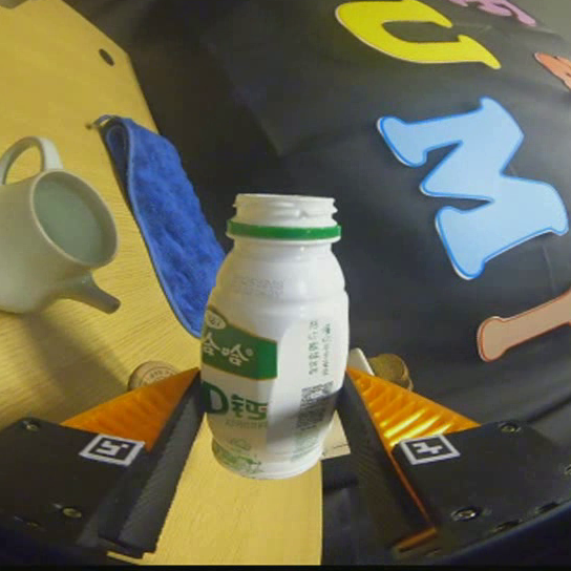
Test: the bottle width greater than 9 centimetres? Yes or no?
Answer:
No.
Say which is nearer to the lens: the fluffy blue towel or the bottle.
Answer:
The bottle.
